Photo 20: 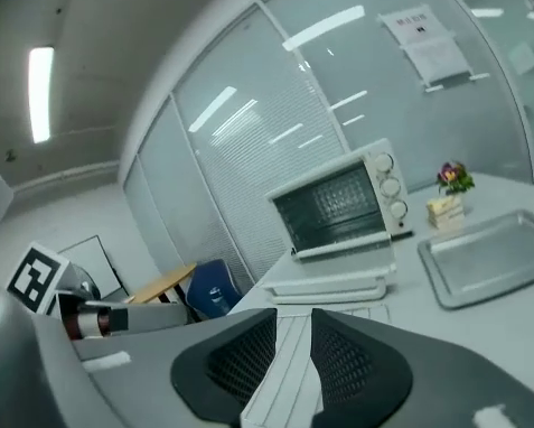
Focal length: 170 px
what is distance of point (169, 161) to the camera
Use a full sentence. The estimated depth of point (169, 161) from the camera is 162.3 centimetres.
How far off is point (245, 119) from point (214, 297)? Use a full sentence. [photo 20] The actual distance between point (214, 297) and point (245, 119) is close to 112.9 centimetres.
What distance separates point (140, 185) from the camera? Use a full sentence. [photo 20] From the lens, point (140, 185) is about 213.4 centimetres away.
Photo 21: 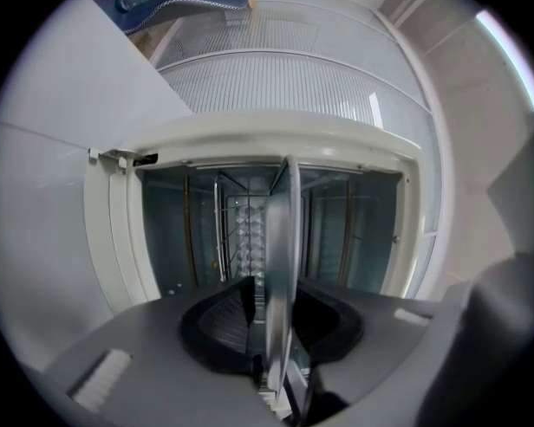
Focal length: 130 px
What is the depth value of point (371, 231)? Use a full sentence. The camera sees point (371, 231) at a depth of 10.8 centimetres.
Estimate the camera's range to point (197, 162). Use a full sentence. Point (197, 162) sits 7.6 centimetres from the camera.
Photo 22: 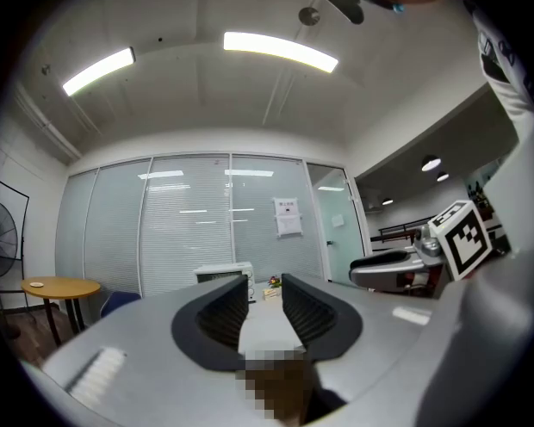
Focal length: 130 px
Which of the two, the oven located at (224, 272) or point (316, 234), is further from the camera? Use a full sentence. Given the oven located at (224, 272) and point (316, 234), the farther one from the lens is point (316, 234).
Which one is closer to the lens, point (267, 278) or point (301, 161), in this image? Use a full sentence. Between point (267, 278) and point (301, 161), the lens is nearest to point (267, 278).
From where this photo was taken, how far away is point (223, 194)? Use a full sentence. From where the picture was taken, point (223, 194) is about 144.4 centimetres away.
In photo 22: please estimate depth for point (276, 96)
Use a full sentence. The depth at point (276, 96) is 168.3 centimetres.
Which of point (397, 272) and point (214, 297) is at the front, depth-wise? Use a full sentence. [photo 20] When point (397, 272) and point (214, 297) are compared by distance to the camera, the closer is point (397, 272).
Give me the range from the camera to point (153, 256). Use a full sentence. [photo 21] The z-distance from the camera to point (153, 256) is 9.1 centimetres.
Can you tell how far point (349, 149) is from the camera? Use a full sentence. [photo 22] Point (349, 149) has a depth from the camera of 216.4 centimetres.
